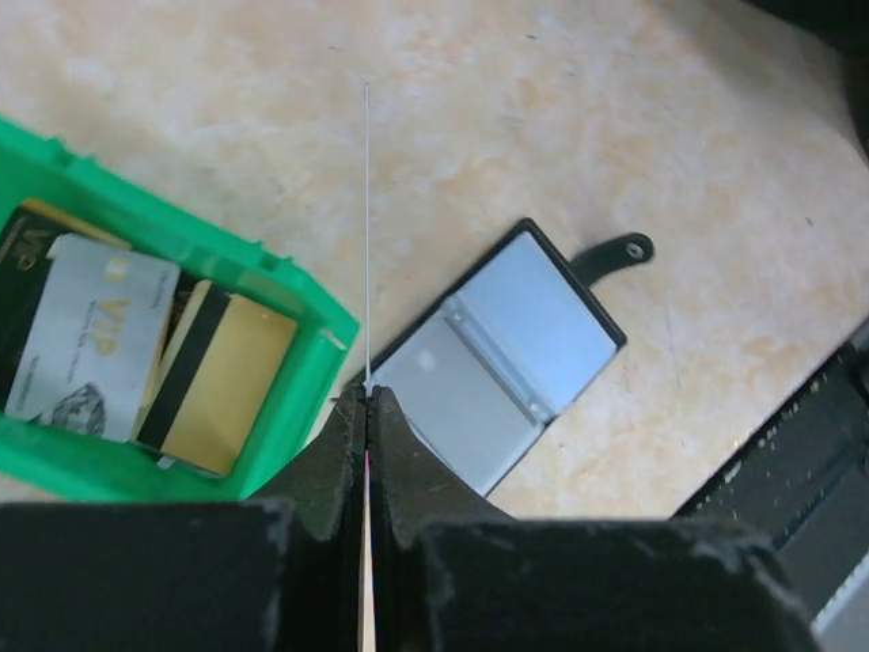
Along its longest axis, the pale VIP card measures 3.3 inches.
The width across the pale VIP card works out to 2.2 inches.
The straight-line distance between the green bin at x=6, y=166 and the pale VIP card at x=90, y=359 is 3.4 inches.
